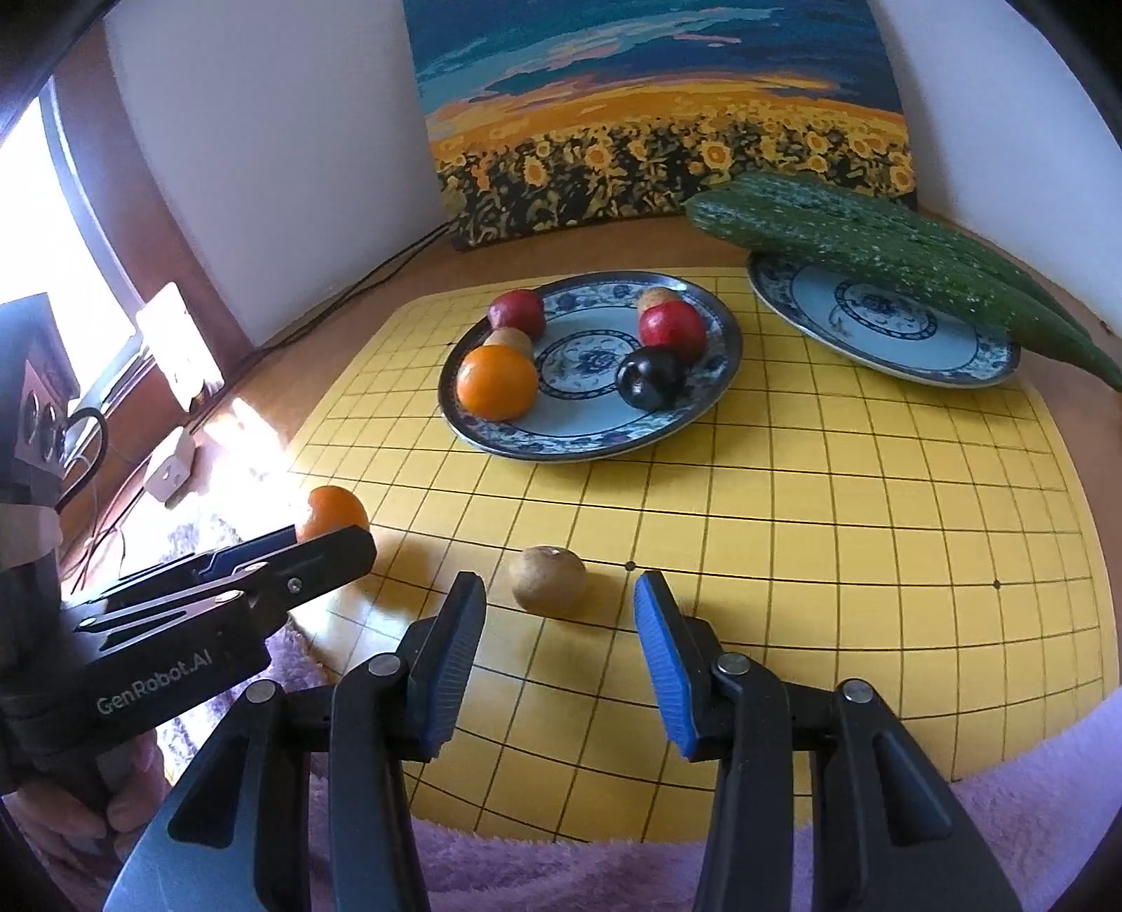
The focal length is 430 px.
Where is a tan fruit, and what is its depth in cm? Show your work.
Pixel: (547, 574)
Edges: (510, 581), (585, 581)
Span in pixels = 585 − 510 = 75 px
Real span ≈ 2.2 cm
Distance from the camera = focal length × real span ÷ span in pixels = 430 × 2.2 ÷ 75 = 12.6 cm
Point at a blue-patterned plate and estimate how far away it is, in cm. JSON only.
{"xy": [578, 419], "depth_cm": 18.4}
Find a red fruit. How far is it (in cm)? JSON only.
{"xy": [672, 324], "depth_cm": 17.2}
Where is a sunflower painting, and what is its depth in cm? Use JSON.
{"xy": [574, 112], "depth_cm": 30.1}
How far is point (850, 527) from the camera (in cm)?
12.5
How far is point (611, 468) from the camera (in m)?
0.17
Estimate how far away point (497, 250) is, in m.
0.38
